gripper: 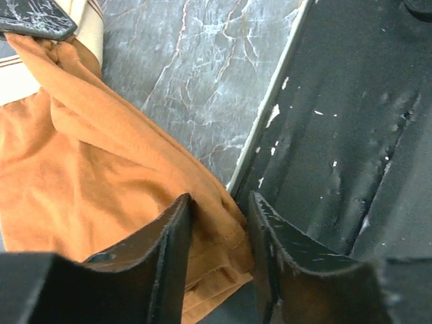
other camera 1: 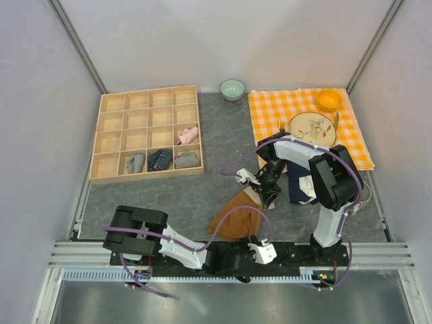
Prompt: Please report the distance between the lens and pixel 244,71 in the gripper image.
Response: 6.4 inches.

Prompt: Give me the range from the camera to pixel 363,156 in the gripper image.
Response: 5.2 inches.

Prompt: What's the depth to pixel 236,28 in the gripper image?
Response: 6.6 inches.

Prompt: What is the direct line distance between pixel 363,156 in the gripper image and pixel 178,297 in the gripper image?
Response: 3.8 inches.

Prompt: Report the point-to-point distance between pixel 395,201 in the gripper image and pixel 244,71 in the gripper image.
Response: 3.8 inches.

